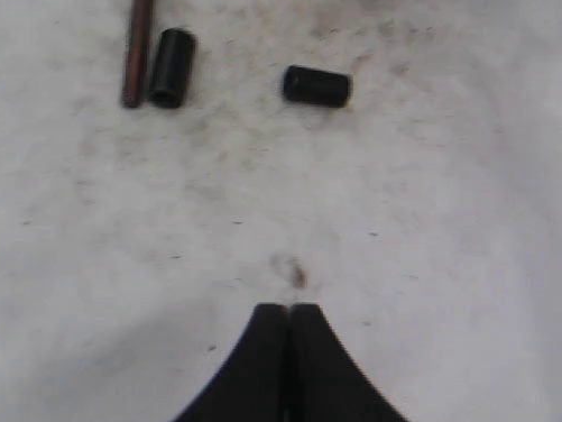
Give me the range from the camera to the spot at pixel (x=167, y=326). 23.9 centimetres.
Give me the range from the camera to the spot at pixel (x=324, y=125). 30.2 centimetres.
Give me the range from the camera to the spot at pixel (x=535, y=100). 37.2 centimetres.
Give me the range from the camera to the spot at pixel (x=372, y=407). 7.9 centimetres.
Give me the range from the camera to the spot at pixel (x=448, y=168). 32.7 centimetres.
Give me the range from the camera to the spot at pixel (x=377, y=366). 27.3 centimetres.
